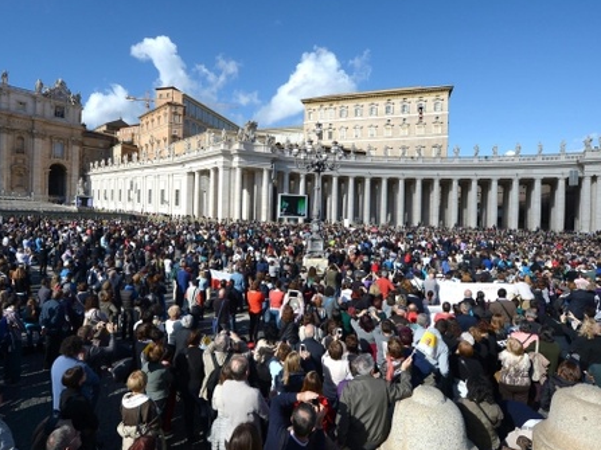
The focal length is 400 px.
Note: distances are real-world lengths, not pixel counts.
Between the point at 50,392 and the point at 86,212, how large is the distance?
3888 centimetres

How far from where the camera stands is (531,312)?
6.53 metres

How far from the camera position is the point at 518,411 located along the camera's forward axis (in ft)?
13.8

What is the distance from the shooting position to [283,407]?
353cm

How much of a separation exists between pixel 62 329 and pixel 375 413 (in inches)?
216

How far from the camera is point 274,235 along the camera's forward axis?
22936mm

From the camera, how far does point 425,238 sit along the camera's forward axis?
933 inches

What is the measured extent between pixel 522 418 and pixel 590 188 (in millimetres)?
45711

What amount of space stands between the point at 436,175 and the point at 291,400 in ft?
152

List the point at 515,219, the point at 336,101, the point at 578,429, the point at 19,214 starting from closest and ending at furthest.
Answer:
the point at 578,429, the point at 19,214, the point at 515,219, the point at 336,101

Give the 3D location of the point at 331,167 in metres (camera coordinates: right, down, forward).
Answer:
(1.33, -2.53, 17.63)

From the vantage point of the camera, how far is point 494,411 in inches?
145

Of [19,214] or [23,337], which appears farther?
[19,214]

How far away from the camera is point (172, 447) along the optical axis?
504 cm

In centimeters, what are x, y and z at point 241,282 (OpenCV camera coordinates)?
(-159, 154, 1073)

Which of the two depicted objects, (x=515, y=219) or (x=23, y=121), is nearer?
(x=515, y=219)

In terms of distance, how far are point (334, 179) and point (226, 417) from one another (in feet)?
139

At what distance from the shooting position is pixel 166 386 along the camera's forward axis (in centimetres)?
438

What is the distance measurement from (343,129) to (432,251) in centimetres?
4729

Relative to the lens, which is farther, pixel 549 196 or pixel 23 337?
pixel 549 196

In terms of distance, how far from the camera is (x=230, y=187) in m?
39.2

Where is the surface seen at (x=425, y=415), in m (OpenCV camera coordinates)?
(0.78, 1.20, 2.58)

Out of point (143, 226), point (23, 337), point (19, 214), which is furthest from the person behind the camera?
point (19, 214)
